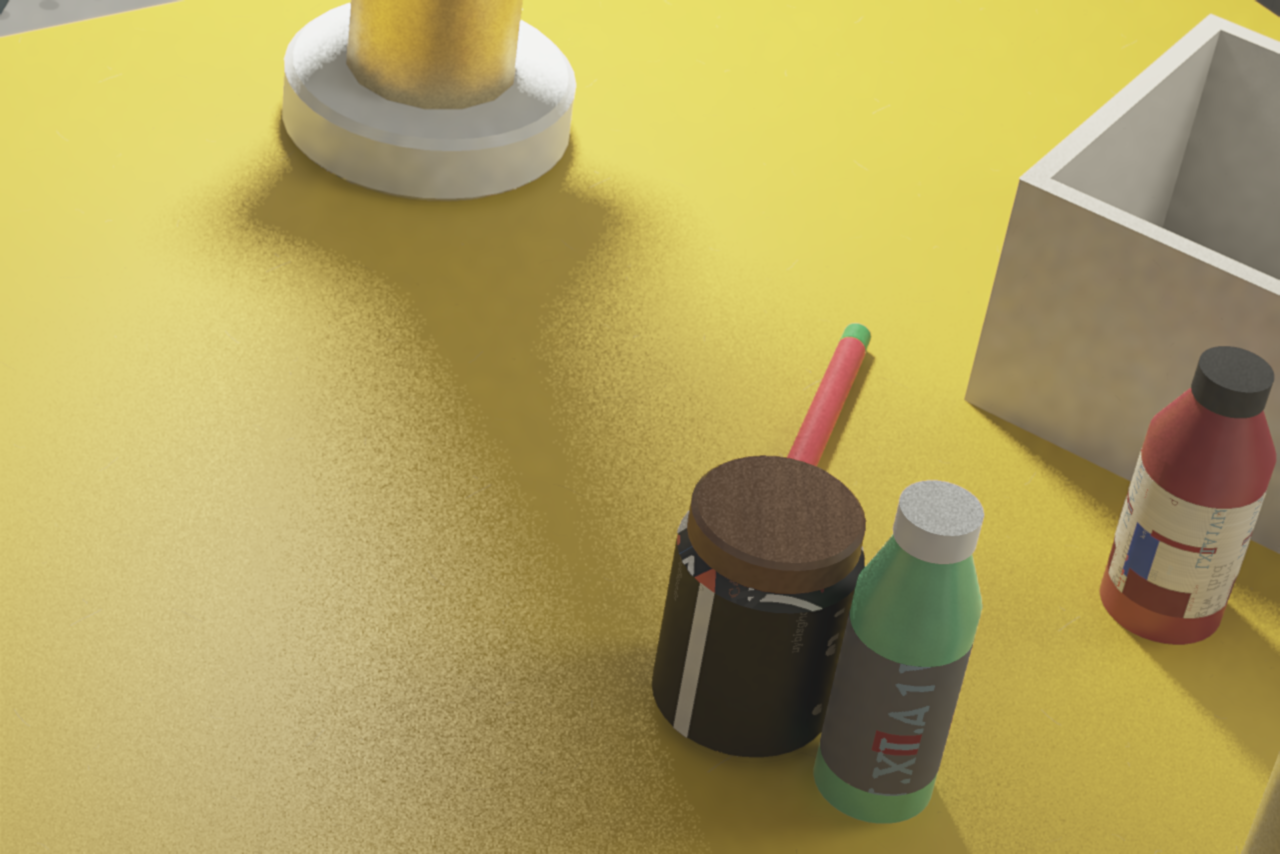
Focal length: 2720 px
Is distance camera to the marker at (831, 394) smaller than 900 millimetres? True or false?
False.
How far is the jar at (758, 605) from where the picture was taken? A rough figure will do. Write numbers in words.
Nine hundred eighty-one millimetres.
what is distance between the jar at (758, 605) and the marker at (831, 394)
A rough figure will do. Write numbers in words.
Two hundred thirty-seven millimetres.
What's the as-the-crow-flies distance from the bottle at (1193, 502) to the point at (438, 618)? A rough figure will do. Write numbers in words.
Three hundred two millimetres.
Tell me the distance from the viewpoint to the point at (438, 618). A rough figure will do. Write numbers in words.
One thousand seventy-four millimetres.
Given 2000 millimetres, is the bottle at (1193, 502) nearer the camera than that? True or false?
True.
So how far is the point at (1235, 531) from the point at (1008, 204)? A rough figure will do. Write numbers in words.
Three hundred twenty-eight millimetres.
